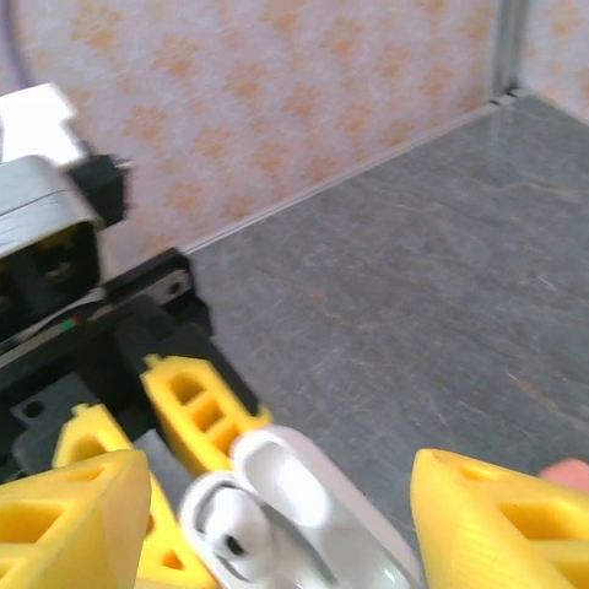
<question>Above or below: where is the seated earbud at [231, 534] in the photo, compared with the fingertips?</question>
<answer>below</answer>
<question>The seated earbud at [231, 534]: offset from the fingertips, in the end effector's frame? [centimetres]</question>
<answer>1.2 cm to the left, 3.5 cm down and 1.2 cm forward</answer>
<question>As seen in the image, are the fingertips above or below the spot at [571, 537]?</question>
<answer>above</answer>
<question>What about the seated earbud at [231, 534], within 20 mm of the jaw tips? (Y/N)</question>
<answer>N</answer>
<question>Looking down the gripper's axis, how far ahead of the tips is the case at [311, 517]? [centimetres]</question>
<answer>1.4 cm</answer>
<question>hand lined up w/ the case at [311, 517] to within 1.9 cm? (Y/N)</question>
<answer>N</answer>
